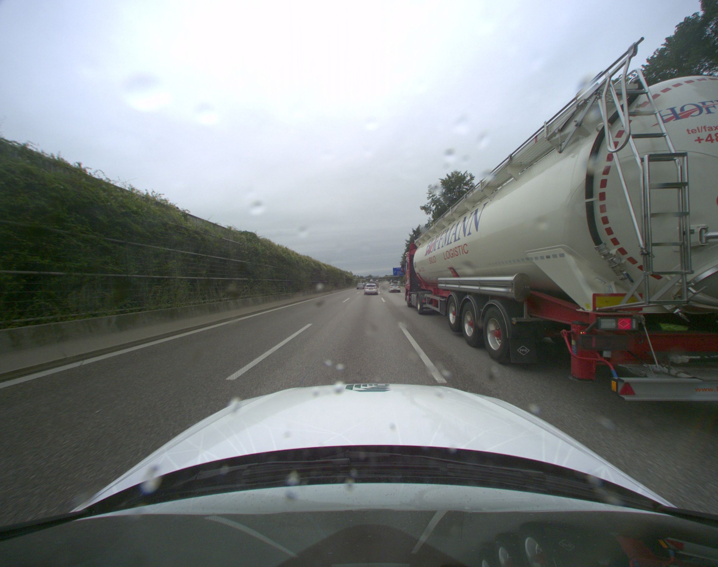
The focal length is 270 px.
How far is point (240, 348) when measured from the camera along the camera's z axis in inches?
255

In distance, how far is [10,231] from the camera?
548cm

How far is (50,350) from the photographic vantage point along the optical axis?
5497 millimetres

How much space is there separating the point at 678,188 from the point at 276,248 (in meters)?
20.6

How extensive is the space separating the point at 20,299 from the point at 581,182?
33.7 ft

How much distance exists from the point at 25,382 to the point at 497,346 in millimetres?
8022

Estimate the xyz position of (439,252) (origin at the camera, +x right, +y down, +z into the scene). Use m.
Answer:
(2.50, -0.95, 8.90)

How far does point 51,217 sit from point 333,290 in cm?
3858

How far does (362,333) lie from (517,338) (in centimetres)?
454

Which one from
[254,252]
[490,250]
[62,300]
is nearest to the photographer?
[490,250]

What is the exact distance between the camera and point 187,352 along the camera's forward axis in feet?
20.4

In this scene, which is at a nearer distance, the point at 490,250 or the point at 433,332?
the point at 490,250

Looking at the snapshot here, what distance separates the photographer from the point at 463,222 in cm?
678

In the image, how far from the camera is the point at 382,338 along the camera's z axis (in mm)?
7417

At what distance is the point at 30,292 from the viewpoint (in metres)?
5.94

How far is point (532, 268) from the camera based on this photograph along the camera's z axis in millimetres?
4350

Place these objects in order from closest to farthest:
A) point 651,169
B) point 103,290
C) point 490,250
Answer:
point 651,169
point 490,250
point 103,290

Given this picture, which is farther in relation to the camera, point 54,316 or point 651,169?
point 54,316

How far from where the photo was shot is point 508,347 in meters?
4.55

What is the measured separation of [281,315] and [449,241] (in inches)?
348

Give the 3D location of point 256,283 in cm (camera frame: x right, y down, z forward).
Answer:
(-632, 10, 1576)

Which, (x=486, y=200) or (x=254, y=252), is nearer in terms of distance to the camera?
(x=486, y=200)

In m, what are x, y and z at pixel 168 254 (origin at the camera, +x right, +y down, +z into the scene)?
(-7.28, -0.99, 10.02)
